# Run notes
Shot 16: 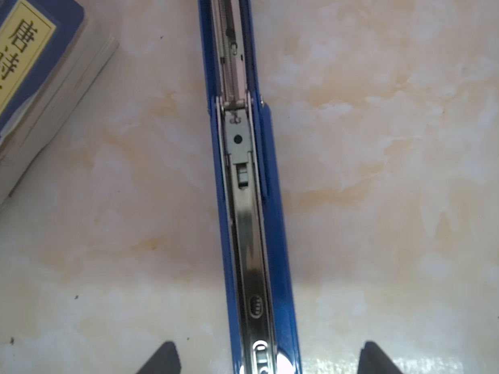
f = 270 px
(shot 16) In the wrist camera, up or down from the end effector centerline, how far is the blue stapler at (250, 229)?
up: 2.2cm
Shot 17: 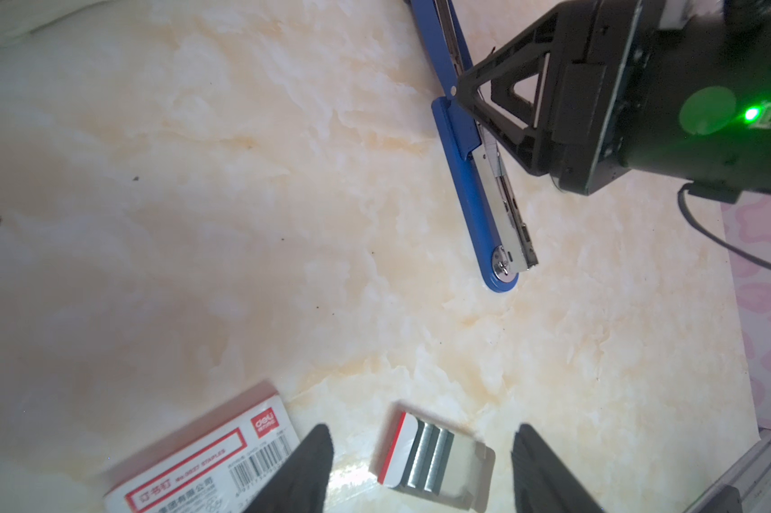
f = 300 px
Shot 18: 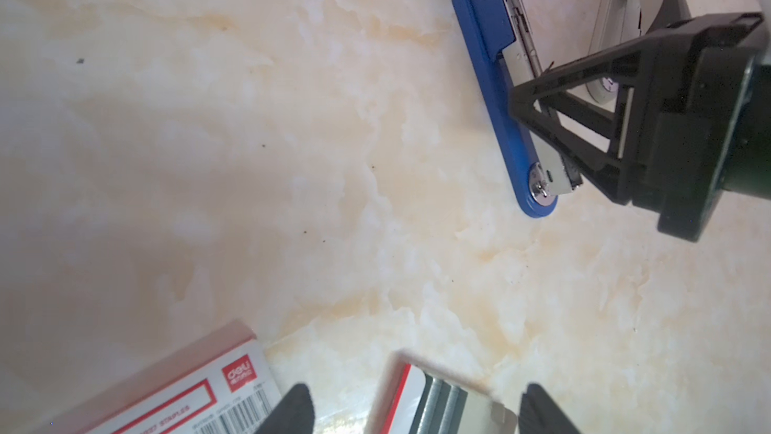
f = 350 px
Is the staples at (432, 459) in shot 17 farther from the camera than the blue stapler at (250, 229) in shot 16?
yes
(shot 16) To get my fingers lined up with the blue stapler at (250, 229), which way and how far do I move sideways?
left: 0.6cm
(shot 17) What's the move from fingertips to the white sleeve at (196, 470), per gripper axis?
left: 9.7cm; down: 4.6cm; forward: 2.1cm
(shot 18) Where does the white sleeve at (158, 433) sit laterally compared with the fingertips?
left: 8.9cm
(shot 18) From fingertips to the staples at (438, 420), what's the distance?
10.7cm
